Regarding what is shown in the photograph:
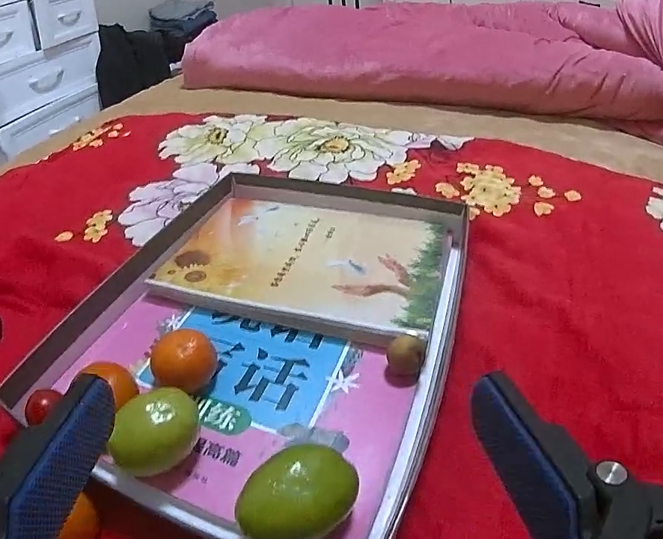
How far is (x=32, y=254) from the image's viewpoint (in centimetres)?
36.1

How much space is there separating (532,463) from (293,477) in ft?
0.388

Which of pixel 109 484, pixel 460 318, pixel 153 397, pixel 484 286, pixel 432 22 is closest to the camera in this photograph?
pixel 109 484

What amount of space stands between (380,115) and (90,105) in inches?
50.43

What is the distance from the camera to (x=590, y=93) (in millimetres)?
597

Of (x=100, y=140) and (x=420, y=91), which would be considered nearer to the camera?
(x=100, y=140)

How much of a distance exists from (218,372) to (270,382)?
3.3cm

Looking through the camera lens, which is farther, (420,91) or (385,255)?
(420,91)

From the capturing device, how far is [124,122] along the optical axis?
63.1cm

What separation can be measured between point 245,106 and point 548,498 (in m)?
0.737

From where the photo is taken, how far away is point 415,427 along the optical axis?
0.771 feet

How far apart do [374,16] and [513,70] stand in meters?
0.338

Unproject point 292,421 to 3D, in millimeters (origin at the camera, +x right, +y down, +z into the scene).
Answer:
(-20, 83, 239)

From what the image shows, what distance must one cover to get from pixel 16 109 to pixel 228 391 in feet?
4.669

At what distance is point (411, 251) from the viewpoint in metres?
0.352

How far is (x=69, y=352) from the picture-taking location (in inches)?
10.34

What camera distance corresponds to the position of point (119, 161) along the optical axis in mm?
516

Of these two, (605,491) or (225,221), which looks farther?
(225,221)

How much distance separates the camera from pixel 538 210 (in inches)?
15.09

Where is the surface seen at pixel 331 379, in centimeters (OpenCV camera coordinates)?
(0.1, 6.4, 26.3)

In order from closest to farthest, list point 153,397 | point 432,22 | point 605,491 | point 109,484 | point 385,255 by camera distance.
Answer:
point 605,491, point 109,484, point 153,397, point 385,255, point 432,22

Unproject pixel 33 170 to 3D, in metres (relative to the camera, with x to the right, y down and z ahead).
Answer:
(-0.398, -0.130, 0.511)

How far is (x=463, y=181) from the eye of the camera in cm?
44.4
